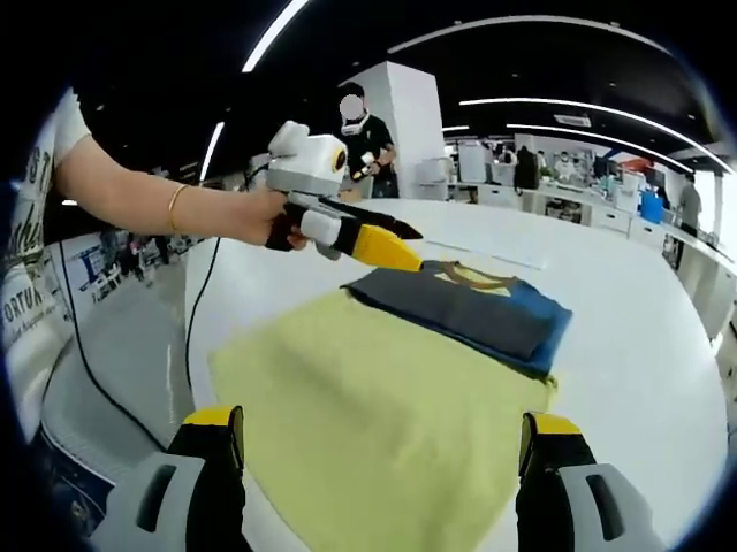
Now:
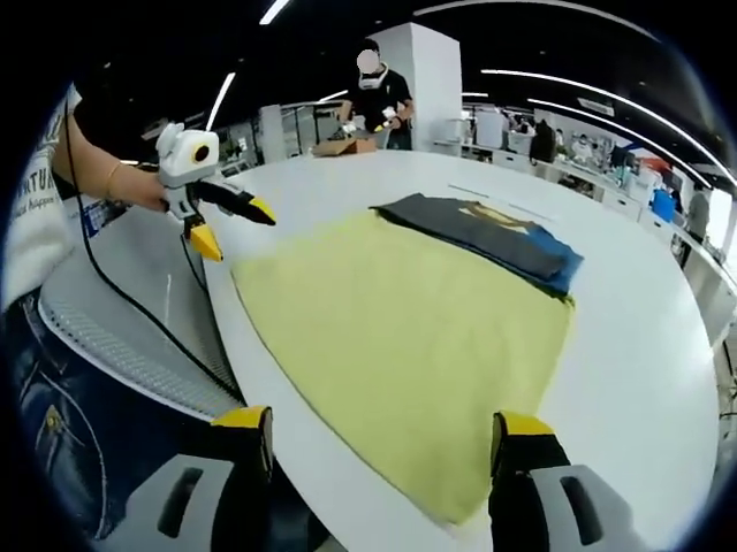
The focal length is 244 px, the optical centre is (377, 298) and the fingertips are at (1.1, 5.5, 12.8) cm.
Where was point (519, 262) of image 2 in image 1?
[495, 341]
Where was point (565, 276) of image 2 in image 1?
[550, 348]
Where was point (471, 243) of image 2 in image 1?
[442, 323]
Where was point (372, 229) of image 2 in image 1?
[342, 314]
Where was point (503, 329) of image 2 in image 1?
[471, 430]
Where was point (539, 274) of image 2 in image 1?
[518, 353]
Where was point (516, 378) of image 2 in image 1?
[477, 490]
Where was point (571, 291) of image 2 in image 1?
[554, 367]
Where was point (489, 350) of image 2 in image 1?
[455, 457]
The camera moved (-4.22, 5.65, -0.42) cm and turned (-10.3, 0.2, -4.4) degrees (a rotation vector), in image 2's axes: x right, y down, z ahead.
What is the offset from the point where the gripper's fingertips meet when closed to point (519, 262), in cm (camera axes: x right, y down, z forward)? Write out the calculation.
In image 1: (495, 341)
Lens distortion: too large to triangulate
Depth by eye: about 25.8 cm
Right of the camera: about 17.2 cm
Down from the camera: about -4.4 cm
From the fingertips = (right, down, depth) - fingertips = (17.2, -4.4, 25.8) - (1.1, 5.5, 12.8) = (16.1, -9.9, 13.0) cm
Is that point where the fingertips would close? no
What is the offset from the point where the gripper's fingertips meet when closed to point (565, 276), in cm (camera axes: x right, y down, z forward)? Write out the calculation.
In image 1: (550, 348)
Lens distortion: too large to triangulate
Depth by eye: about 23.3 cm
Right of the camera: about 23.1 cm
Down from the camera: about -2.7 cm
From the fingertips = (right, down, depth) - fingertips = (23.1, -2.7, 23.3) - (1.1, 5.5, 12.8) = (22.0, -8.2, 10.5) cm
Is that point where the fingertips would close? no
